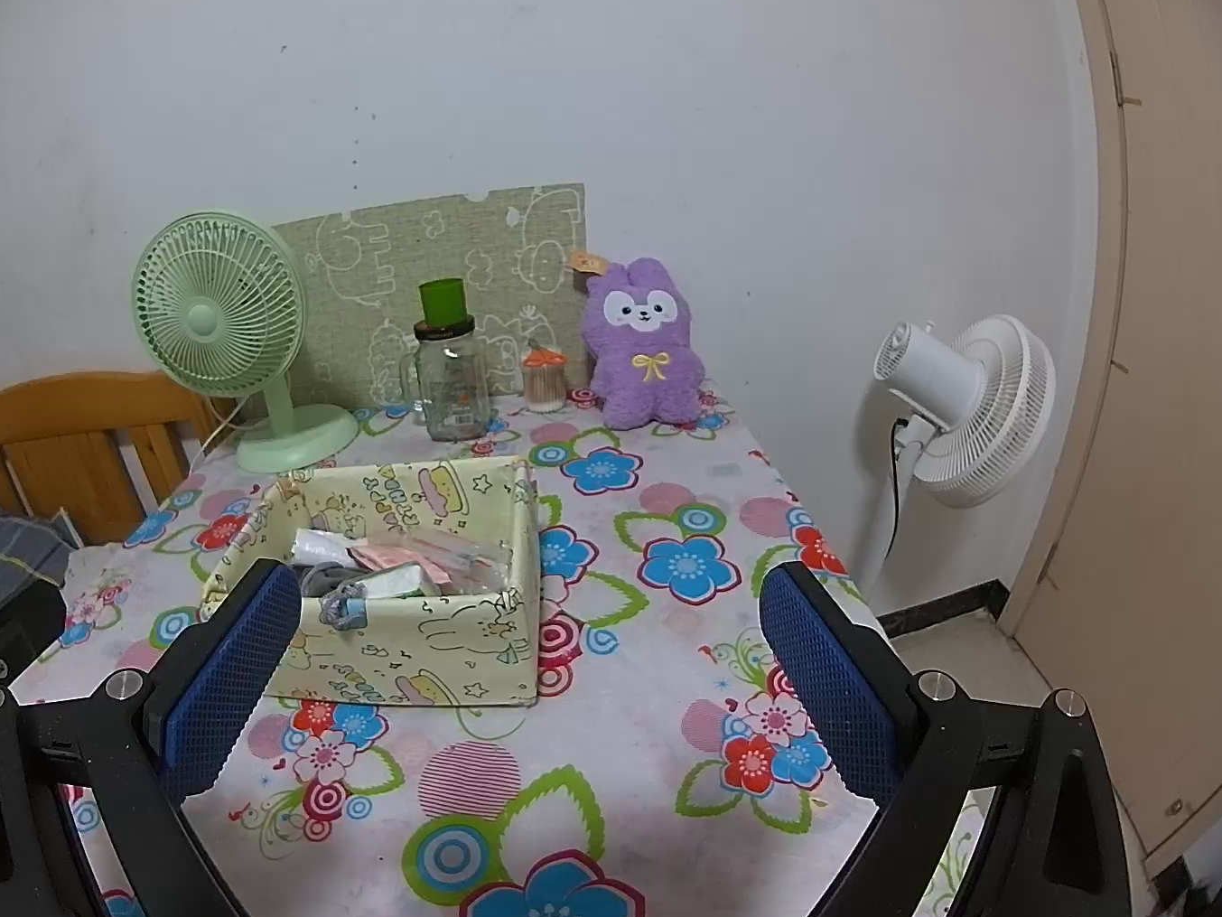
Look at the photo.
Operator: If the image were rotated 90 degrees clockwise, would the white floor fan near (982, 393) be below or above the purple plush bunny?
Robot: below
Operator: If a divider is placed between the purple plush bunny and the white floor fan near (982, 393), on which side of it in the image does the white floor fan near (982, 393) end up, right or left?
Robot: right
